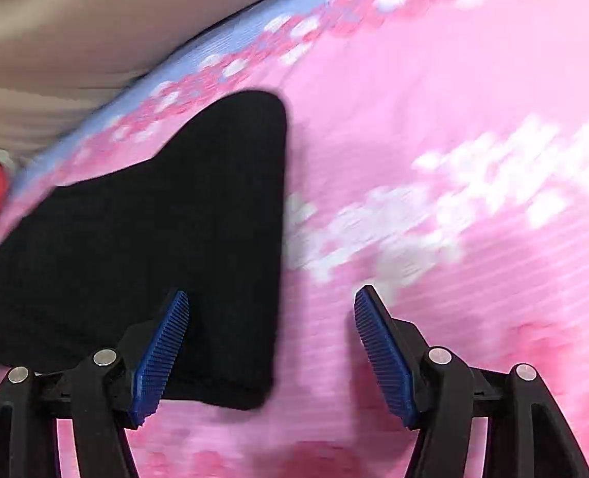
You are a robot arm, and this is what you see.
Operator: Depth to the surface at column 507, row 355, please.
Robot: Around 9.9 centimetres.
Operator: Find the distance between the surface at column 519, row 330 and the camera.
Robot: Around 10.1 centimetres.
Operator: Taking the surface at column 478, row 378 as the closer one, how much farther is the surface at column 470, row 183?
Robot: Around 6.7 centimetres.
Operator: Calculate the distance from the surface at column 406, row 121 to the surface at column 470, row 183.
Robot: Around 6.0 centimetres.
